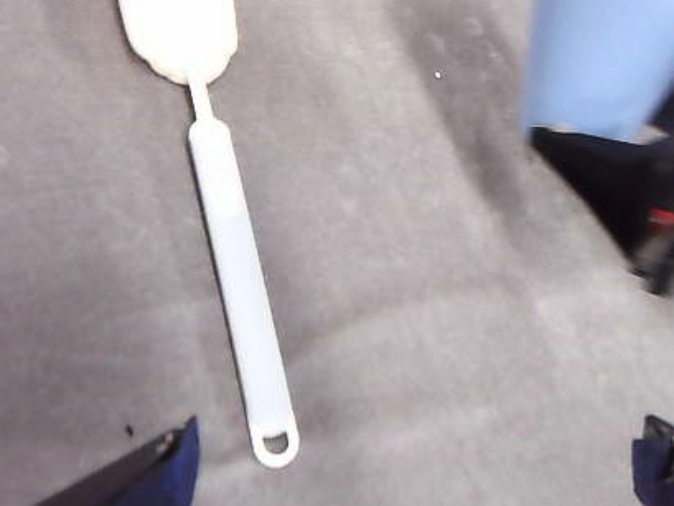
**How far back from the lens is the cup brush at (228, 241)? (Unit: cm)**
34.7 centimetres

**Judge whether the spot at (201, 351) lies more than 10 centimetres away from the camera.**
yes

**What's the depth of the spot at (297, 356) in this frame? (Unit: cm)**
34.6 centimetres

**The spot at (282, 182) — depth? (Unit: cm)**
39.4 centimetres

**Where along the depth axis is the spot at (528, 117), counting from the camera? (Unit: cm)**
37.1 centimetres

**Estimate the camera's range to the spot at (139, 248). (Unit: cm)**
35.3 centimetres

**What's the distance to the spot at (547, 117) from the camera position? (Unit: cm)**
35.7 centimetres

**I want to know how far the spot at (142, 356) is from the camera. (Unit: cm)**
32.7 centimetres

